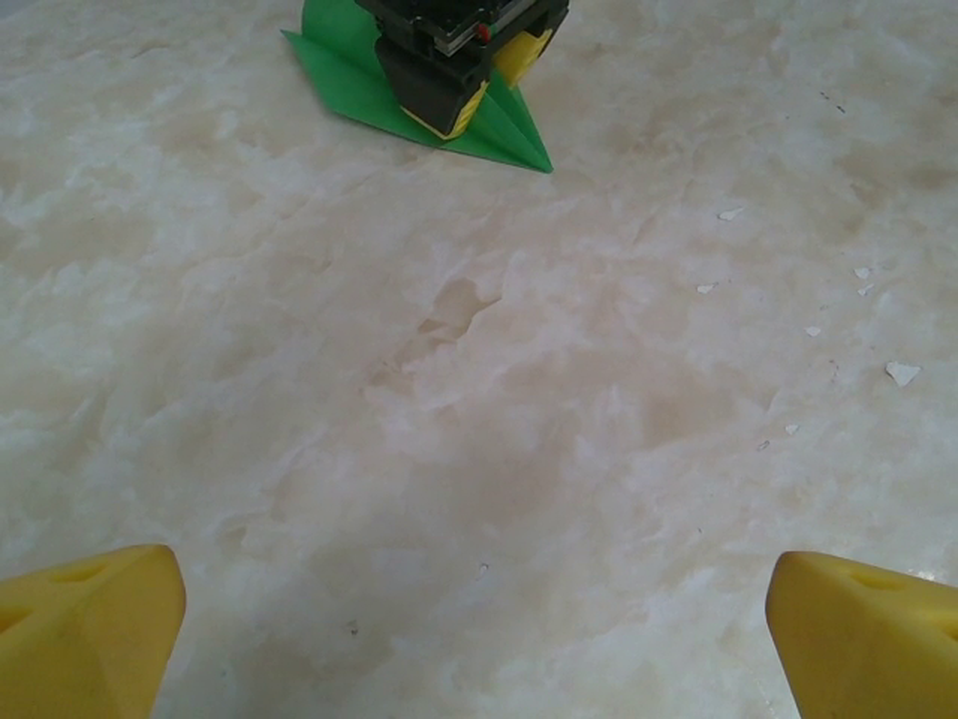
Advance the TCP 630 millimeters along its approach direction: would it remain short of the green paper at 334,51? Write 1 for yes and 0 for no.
0
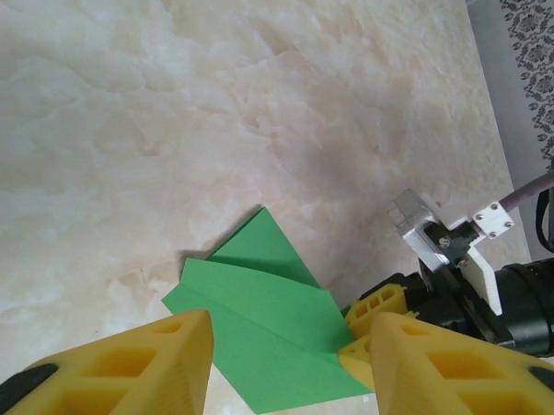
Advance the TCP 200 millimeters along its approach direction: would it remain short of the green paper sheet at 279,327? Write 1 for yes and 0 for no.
0
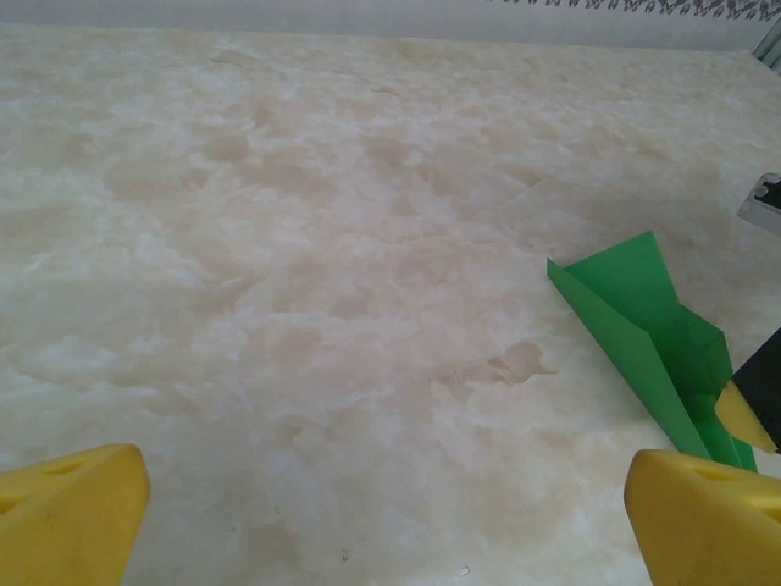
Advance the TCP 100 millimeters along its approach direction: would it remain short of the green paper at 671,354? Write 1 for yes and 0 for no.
1
